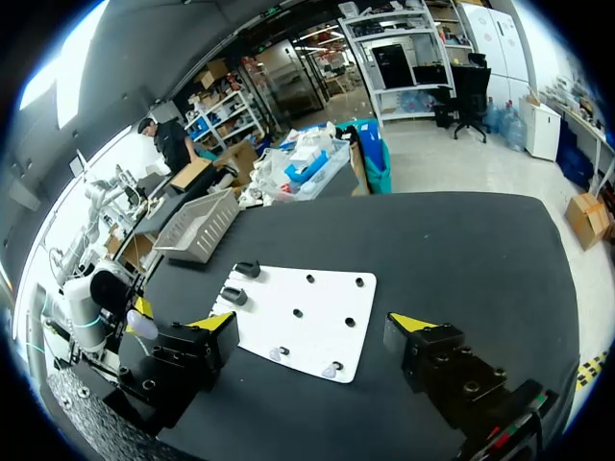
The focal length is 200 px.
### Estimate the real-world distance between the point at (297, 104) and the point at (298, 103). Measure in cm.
Roughly 3.6 cm in a straight line.

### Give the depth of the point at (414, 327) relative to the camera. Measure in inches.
Roughly 3.1 in.

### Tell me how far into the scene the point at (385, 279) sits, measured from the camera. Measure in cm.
It's about 28.0 cm away.

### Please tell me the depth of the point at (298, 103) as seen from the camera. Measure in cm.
I'd say 425.0 cm.

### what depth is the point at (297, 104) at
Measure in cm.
That's 426.5 cm.

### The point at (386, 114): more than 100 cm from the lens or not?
Yes

